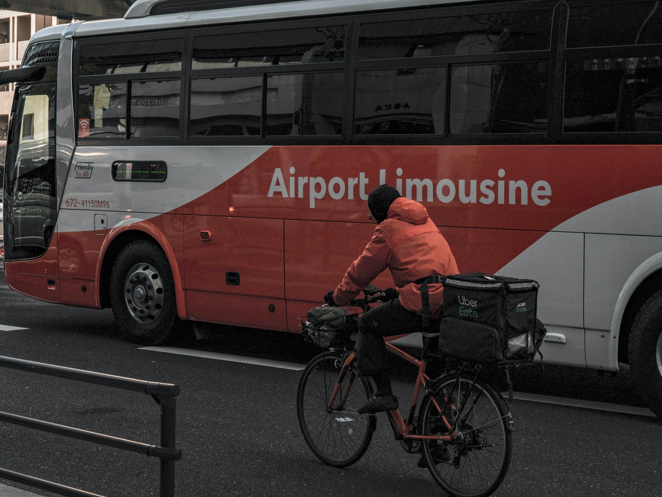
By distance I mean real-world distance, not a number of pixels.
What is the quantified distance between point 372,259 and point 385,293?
0.23 metres

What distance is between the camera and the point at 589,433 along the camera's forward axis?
6.03 meters

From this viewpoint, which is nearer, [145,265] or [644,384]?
[644,384]

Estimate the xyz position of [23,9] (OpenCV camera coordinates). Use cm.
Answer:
(-881, -685, 2542)

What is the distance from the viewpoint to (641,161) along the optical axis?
6.35m

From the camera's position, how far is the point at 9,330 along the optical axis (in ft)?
33.0

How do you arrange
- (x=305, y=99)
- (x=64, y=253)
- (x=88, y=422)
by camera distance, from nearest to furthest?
1. (x=88, y=422)
2. (x=305, y=99)
3. (x=64, y=253)

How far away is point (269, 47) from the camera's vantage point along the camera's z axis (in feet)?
27.5

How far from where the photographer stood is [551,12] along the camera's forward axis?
22.1 feet

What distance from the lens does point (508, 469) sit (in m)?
4.68

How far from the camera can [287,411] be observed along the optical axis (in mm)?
6634

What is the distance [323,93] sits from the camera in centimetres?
794

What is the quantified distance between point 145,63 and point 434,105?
3.54 metres

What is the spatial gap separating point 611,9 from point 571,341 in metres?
2.52

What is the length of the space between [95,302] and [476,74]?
5.06m

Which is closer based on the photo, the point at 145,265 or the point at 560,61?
the point at 560,61

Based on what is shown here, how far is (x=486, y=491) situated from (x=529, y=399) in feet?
8.50

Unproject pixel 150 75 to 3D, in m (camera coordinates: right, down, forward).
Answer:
(-1.89, -1.81, 9.25)

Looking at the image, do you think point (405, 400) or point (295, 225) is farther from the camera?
point (295, 225)

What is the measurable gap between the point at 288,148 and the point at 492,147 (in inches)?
80.0

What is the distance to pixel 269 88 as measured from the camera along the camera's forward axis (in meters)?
8.32

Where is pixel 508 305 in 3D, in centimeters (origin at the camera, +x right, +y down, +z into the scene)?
(87, 28, 432)

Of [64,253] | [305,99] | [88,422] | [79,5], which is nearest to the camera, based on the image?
[88,422]
